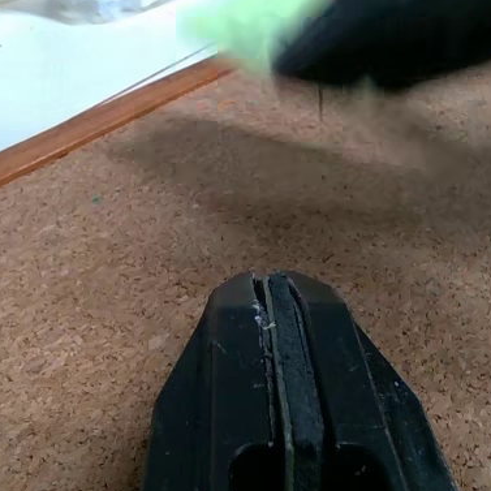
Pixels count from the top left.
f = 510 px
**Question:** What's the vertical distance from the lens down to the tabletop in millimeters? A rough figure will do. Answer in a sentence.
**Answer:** The camera is 91 millimeters above the tabletop.

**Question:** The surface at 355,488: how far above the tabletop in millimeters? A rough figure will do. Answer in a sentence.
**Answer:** Relative to the tabletop, the height of the surface at 355,488 is 31 millimeters.

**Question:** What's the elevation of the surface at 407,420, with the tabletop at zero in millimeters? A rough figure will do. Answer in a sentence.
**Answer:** The surface at 407,420 is 32 millimeters above the tabletop.

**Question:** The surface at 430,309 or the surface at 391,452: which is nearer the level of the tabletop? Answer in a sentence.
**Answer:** The one that's lower is the surface at 430,309.

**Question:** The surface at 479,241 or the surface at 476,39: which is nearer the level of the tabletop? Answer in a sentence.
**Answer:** Of the surface at 479,241 and the surface at 476,39, the surface at 479,241 is lower.

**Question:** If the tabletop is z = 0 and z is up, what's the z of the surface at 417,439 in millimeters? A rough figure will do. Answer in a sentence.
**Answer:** Relative to the tabletop, the height of the surface at 417,439 is 32 millimeters.

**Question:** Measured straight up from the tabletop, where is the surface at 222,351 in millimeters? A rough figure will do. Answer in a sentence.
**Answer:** Measured up from the tabletop, the surface at 222,351 is at 36 millimeters.

